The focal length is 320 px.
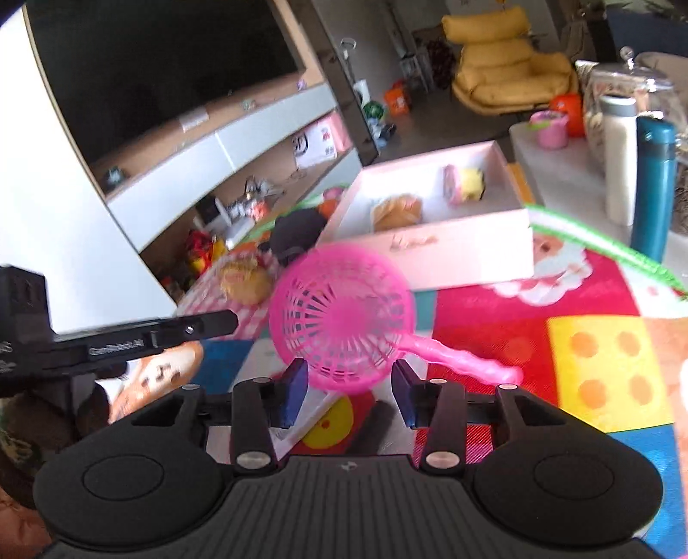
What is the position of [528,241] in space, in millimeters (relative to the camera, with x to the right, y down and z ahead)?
(149, -40, 236)

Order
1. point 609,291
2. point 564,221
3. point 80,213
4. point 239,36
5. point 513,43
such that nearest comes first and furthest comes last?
point 609,291 < point 564,221 < point 80,213 < point 239,36 < point 513,43

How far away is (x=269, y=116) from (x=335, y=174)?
1.993 ft

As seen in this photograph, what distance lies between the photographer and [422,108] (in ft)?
11.77

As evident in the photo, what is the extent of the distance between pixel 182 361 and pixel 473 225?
367 millimetres

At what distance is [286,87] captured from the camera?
1751mm

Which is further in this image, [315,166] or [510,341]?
[315,166]

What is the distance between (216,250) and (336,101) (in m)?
1.44

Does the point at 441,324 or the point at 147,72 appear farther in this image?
the point at 147,72

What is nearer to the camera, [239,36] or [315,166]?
[239,36]

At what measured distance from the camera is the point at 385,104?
359.3cm

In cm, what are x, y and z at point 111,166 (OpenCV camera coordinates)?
(-87.9, -45.5, 87.8)

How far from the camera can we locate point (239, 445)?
2.38 inches

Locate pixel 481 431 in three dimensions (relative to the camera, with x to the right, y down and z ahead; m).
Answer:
(0.085, 0.091, 0.179)

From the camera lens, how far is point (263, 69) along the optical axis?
1473 mm

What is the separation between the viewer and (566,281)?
0.24 meters

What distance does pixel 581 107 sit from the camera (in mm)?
627

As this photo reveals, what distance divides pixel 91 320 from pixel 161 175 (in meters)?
0.55

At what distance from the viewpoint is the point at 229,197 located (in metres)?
1.59

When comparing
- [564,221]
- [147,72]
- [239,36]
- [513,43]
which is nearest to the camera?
[564,221]

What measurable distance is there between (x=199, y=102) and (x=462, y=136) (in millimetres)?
1951

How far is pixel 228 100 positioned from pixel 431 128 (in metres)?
2.03

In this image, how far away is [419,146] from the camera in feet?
7.75
